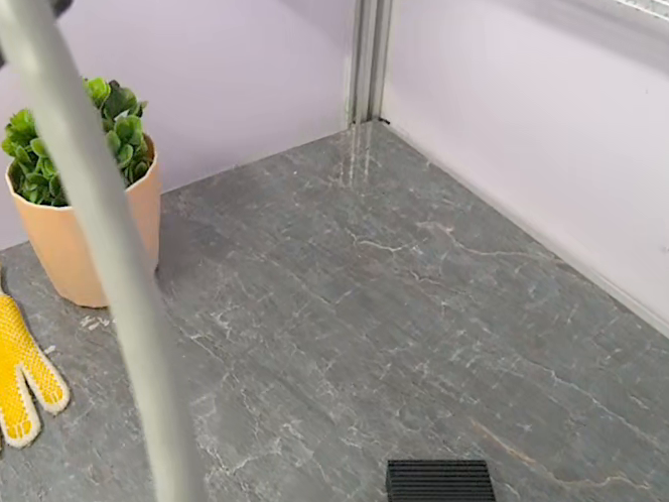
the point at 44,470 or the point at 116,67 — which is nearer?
the point at 44,470

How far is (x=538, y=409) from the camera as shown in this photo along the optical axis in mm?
565

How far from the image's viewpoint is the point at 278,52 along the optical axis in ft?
2.66

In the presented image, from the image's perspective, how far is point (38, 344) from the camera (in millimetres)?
580

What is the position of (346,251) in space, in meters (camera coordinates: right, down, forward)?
(0.005, 0.003, 0.699)

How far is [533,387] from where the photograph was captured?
58.1cm

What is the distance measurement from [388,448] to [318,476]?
59mm

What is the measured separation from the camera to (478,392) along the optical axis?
575 millimetres

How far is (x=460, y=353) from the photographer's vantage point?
0.60 m

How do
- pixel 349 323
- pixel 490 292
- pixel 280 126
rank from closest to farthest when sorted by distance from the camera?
pixel 349 323 < pixel 490 292 < pixel 280 126

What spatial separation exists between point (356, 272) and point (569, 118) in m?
0.23

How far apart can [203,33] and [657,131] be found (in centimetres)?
43.2

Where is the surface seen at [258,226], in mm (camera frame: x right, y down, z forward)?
(-85, -23, 727)

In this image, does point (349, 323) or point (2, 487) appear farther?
point (349, 323)

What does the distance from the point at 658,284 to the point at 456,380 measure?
0.20 m

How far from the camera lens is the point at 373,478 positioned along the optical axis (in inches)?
19.89

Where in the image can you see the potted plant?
(70,242)

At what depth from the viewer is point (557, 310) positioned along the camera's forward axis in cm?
65.0
